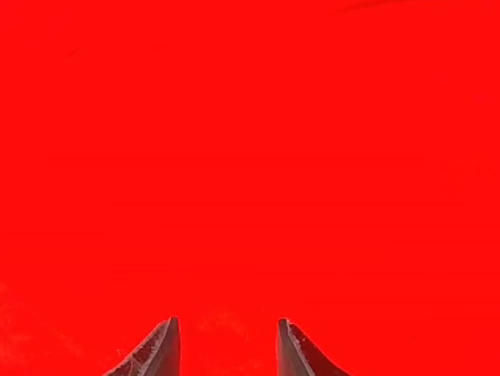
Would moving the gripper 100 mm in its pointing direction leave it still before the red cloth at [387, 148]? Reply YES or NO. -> NO
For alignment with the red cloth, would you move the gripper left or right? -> right
